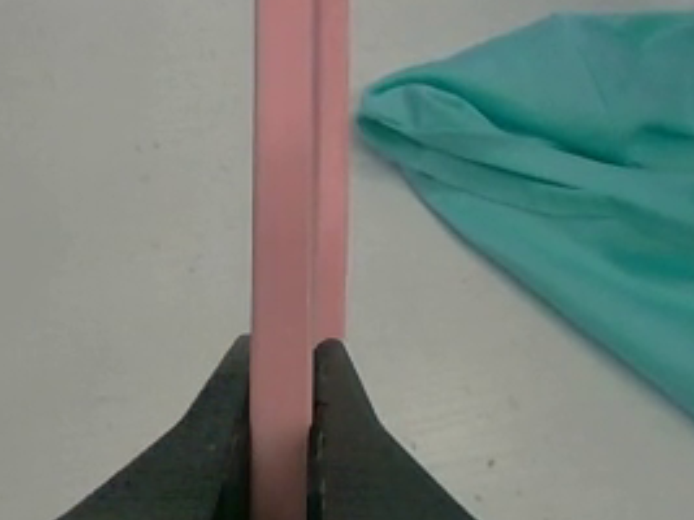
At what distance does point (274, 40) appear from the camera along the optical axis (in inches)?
4.39

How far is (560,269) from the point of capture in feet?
1.49

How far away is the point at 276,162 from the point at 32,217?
320mm

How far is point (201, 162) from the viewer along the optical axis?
17.21 inches

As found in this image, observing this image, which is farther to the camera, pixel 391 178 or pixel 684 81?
pixel 684 81

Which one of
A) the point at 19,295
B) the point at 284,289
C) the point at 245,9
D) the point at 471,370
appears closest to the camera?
the point at 284,289

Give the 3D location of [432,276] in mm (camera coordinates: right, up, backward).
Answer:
(37, -7, -445)

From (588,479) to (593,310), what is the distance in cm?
7.3

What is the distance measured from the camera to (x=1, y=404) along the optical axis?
37.4 centimetres

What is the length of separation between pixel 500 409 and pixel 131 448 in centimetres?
15.3

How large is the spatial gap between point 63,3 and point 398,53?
15.8cm

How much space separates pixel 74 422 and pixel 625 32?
0.33m

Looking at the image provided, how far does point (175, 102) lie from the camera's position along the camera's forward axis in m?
0.45

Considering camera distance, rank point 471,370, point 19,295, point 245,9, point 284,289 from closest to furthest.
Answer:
point 284,289 < point 19,295 < point 471,370 < point 245,9

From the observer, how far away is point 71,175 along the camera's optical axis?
0.42 meters

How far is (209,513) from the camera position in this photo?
8.4 cm

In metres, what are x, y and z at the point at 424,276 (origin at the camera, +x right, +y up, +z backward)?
(0.034, -0.007, -0.444)

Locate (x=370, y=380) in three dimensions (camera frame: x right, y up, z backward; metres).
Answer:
(0.009, -0.049, -0.416)

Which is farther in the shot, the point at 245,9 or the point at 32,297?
the point at 245,9

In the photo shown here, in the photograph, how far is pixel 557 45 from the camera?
0.49 meters

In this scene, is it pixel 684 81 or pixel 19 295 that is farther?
pixel 684 81

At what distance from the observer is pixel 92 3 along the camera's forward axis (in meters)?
0.46

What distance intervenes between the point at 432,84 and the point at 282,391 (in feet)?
1.23
